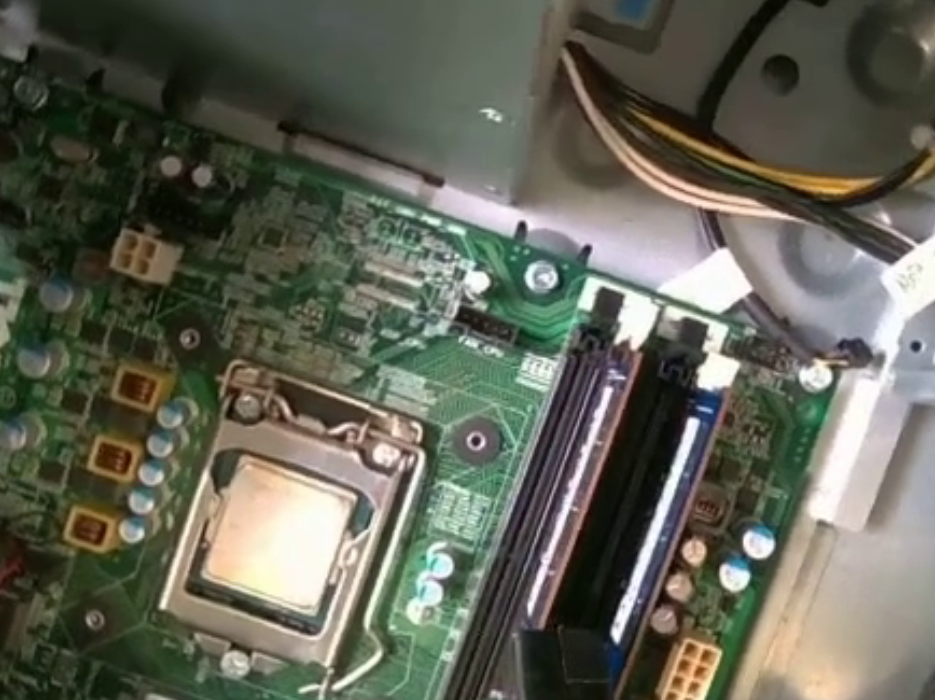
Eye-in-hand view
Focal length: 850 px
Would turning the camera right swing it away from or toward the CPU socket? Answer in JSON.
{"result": "away from"}
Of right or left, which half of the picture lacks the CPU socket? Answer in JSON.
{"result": "right"}
